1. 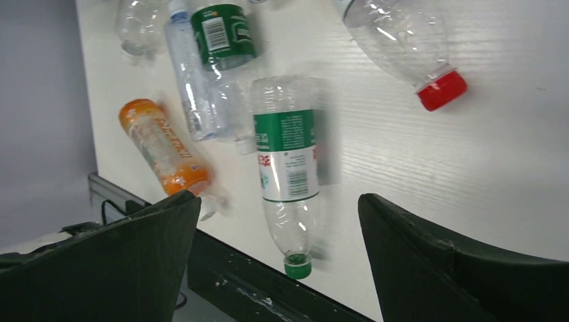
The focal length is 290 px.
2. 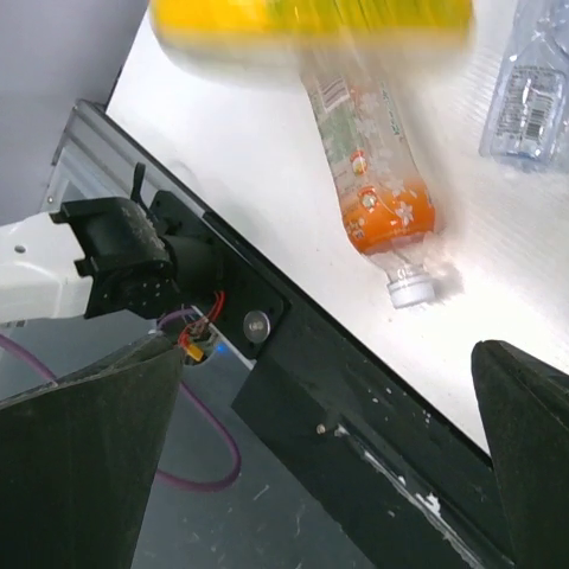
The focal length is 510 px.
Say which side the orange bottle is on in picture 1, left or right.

left

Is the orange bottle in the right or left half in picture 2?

right

